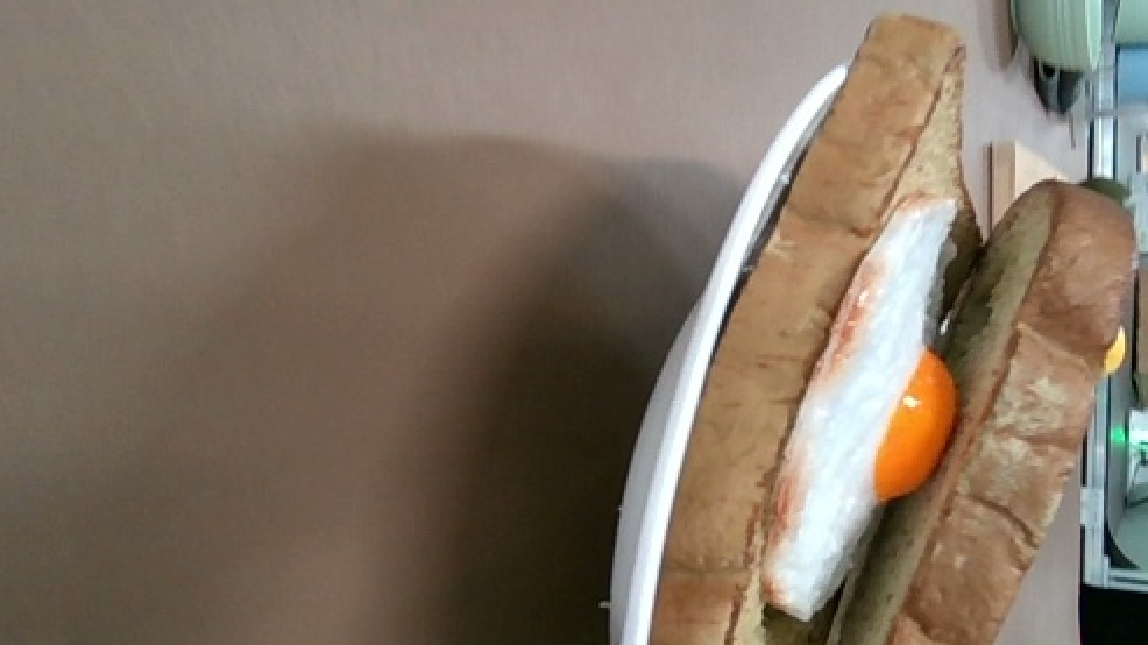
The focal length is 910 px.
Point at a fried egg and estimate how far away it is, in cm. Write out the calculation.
Location: (913, 424)
Opposite edges: (800, 617), (955, 208)
Span in the image = √((955 − 800)² + (617 − 208)²) = 437 px
Physical span ≈ 8.7 cm
Depth = focal length × physical span / span in the image = 910 × 8.7 / 437 = 18.1 cm
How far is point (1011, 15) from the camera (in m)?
0.682
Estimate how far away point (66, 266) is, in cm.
10.4
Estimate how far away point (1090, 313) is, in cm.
16.8
